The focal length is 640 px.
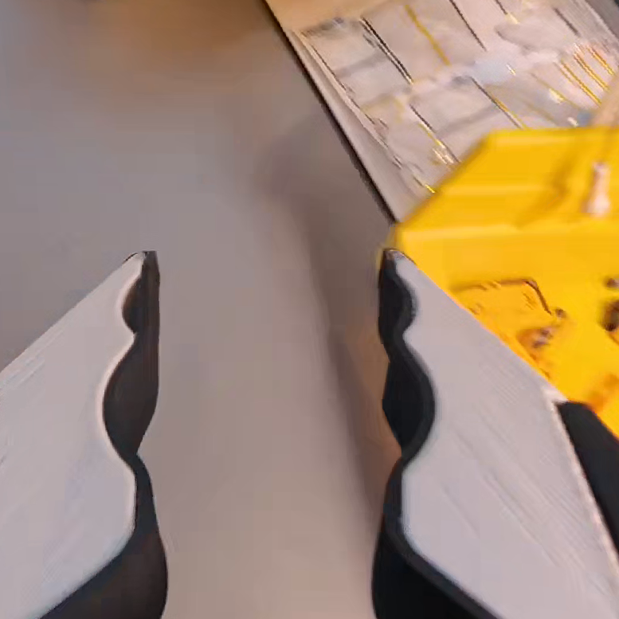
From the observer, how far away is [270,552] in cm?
24.2

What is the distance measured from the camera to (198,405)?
0.26 meters

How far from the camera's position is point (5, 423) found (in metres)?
0.09

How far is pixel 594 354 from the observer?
1.011 ft
